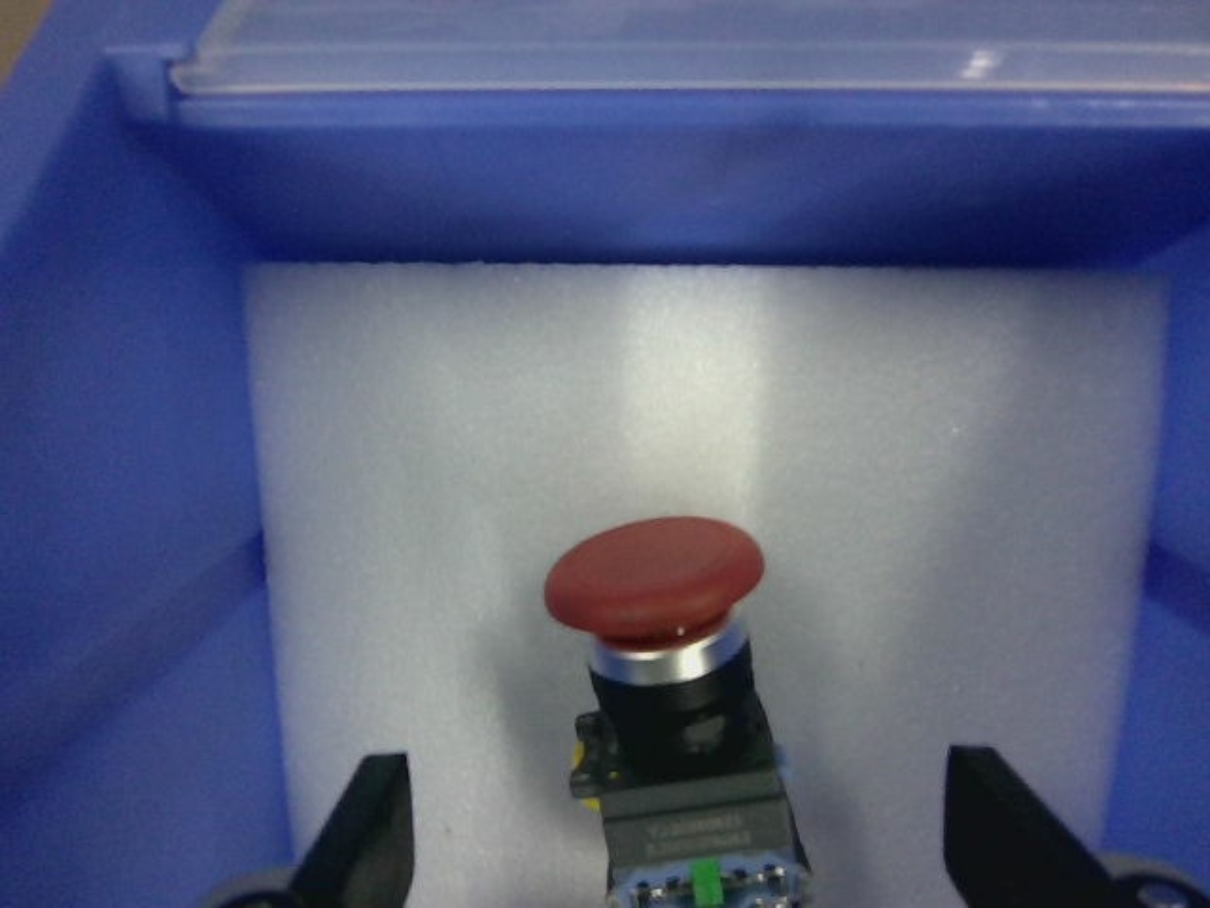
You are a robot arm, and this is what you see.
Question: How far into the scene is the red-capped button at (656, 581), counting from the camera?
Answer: Around 15.7 cm

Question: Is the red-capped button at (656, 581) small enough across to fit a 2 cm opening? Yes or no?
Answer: No

